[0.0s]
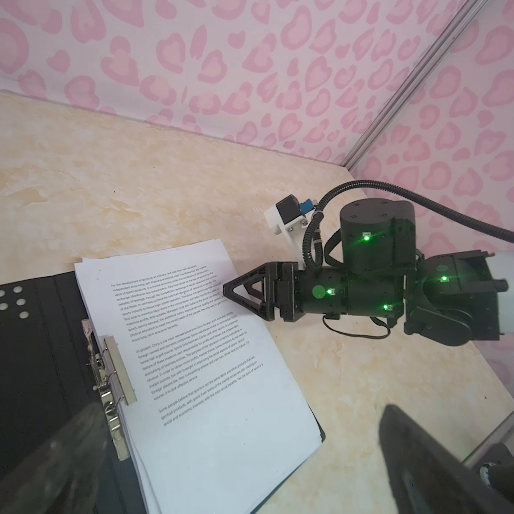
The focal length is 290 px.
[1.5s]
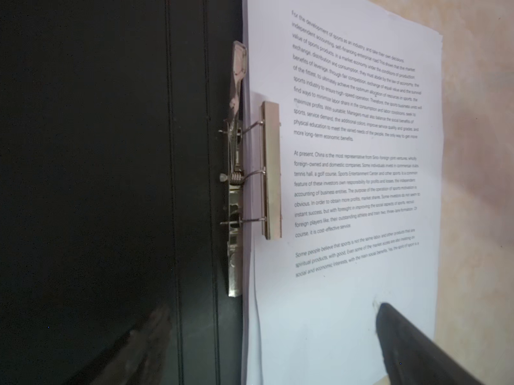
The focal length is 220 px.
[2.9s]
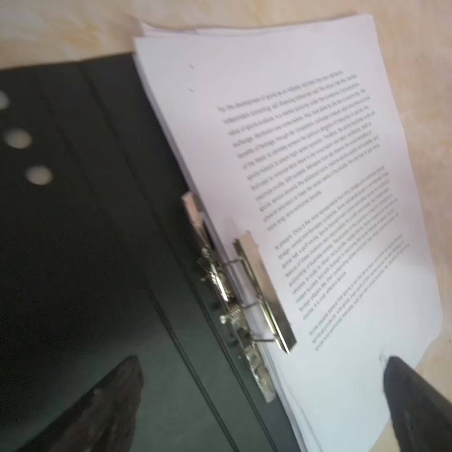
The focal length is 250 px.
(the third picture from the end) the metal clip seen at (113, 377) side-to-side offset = Left by 125 millimeters.
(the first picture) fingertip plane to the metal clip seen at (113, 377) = 151 millimeters.
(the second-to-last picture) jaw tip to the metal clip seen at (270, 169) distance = 69 millimeters.
